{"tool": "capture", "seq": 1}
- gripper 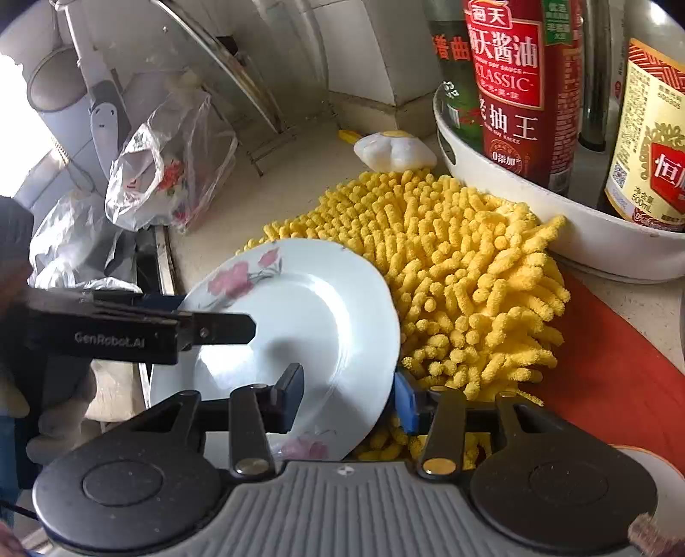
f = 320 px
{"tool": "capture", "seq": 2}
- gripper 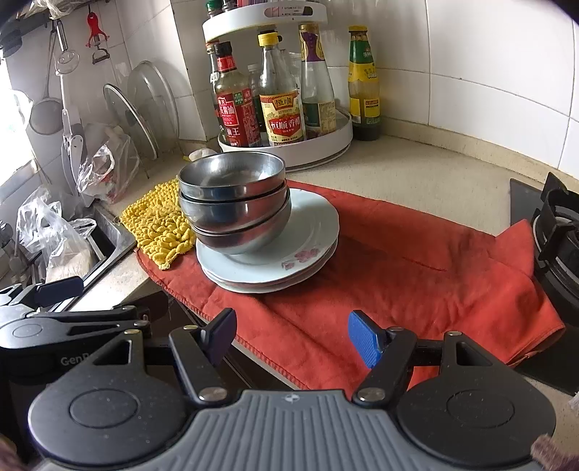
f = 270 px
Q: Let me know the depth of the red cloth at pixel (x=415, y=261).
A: approximately 28.4 centimetres
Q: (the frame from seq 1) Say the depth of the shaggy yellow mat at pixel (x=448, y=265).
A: approximately 17.8 centimetres
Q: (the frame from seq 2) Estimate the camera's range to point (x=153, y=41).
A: approximately 45.7 centimetres
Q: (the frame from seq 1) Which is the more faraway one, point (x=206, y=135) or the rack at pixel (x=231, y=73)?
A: point (x=206, y=135)
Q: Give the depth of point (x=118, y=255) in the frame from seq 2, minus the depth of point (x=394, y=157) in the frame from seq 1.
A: 14.6 centimetres
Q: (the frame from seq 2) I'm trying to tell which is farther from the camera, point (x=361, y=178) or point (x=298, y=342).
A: point (x=361, y=178)
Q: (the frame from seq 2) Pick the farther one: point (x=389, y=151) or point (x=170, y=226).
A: point (x=389, y=151)
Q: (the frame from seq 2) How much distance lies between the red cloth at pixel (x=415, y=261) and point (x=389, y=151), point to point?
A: approximately 30.8 centimetres
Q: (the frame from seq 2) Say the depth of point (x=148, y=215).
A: approximately 43.6 centimetres
